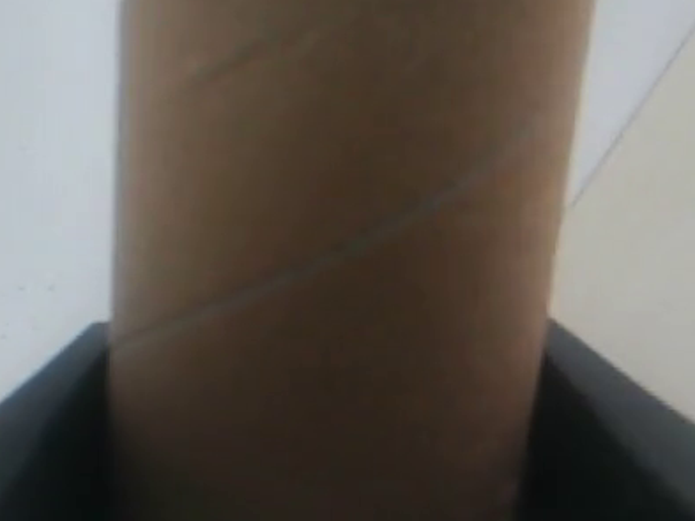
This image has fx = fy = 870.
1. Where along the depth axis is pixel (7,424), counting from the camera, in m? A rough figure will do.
It's 0.09 meters away.
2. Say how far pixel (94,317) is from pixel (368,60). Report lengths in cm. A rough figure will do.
roughly 38 centimeters
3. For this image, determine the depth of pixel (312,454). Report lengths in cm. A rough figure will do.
Roughly 9 centimeters from the viewpoint.
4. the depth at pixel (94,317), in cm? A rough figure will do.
43 centimeters.
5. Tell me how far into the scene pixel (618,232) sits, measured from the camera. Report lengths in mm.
Somewhere near 538 millimeters.
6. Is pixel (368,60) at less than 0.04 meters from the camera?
Nope
